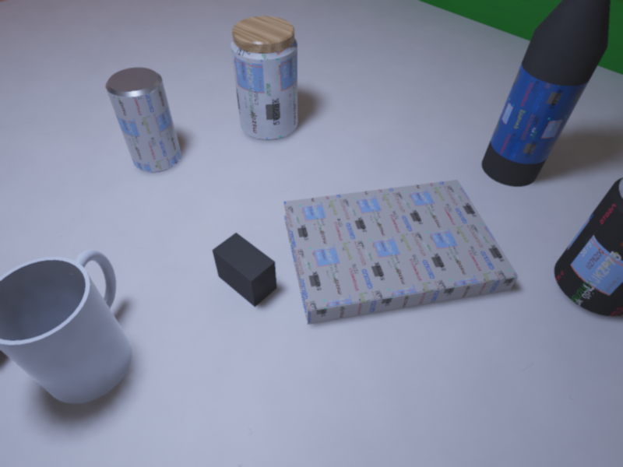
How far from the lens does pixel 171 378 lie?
403 mm

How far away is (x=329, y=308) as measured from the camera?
0.428m

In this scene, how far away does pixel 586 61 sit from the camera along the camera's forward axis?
1.494ft

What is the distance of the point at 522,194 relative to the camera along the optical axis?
57.9cm

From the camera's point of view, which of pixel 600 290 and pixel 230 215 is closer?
pixel 600 290

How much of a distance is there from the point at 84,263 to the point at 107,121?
38.1cm

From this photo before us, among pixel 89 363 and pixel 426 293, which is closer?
pixel 89 363

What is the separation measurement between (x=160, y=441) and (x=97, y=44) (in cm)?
77.4

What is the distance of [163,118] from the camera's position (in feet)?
1.788

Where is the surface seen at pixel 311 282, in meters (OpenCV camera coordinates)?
(0.000, 0.050, 0.446)

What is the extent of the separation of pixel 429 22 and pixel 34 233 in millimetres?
856

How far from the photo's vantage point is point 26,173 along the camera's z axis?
1.927 feet

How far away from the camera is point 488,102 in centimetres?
72.9

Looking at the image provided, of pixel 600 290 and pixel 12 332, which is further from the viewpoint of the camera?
pixel 600 290

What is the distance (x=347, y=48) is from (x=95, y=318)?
2.320 ft

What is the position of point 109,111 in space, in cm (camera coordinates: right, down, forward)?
(-32.2, -19.4, 68.8)

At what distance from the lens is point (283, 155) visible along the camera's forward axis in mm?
624
